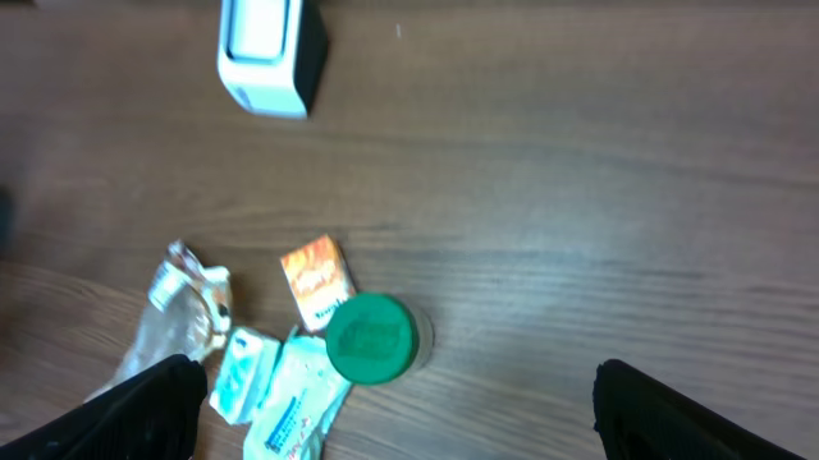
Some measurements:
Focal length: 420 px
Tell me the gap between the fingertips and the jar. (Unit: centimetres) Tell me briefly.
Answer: The straight-line distance between the gripper tips and the jar is 20.6 centimeters.
